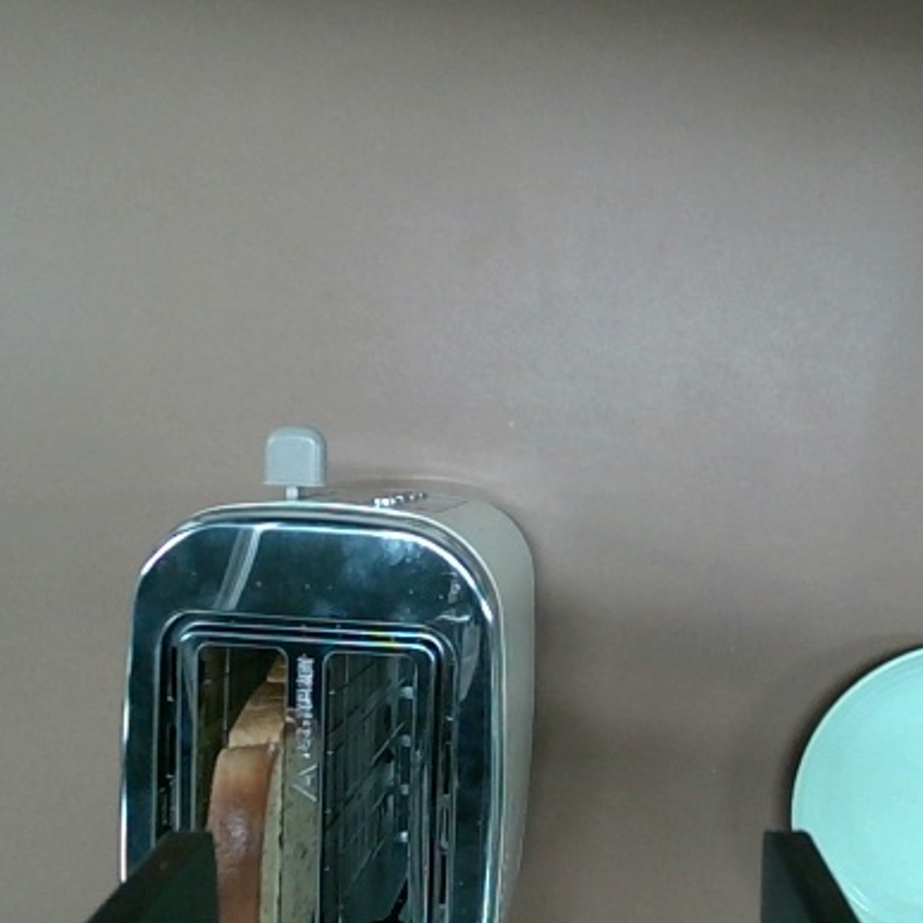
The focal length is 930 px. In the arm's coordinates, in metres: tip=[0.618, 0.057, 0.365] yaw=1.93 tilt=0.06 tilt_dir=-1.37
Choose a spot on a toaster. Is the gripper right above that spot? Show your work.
Toaster: pixel (382, 595)
Spot straight below the gripper: (576, 555)
Offset right in the image ~ -0.067 m
Offset up in the image ~ 0.011 m, after correcting for the viewing angle (in raw pixels, the point is below the landing spot)
Image right, in the arm's axes = (cos(yaw), sin(yaw)) = (cos(1.93), sin(1.93)) = (-0.352, 0.936)
Image up, in the arm's axes = (-sin(yaw), cos(yaw)) = (-0.936, -0.352)
Move = offset right * image right + offset up * image up = -0.067 * (-0.352, 0.936) + 0.011 * (-0.936, -0.352) = (0.013, -0.067) m
Goal = tip + move = (0.618, 0.057) + (0.013, -0.067) = (0.631, -0.010) m
Distance to move = sqrt(0.013**2 + (-0.067)**2) = 0.068 m
Lined up (within 0.02 m)? 0.068 >= 0.02, so no
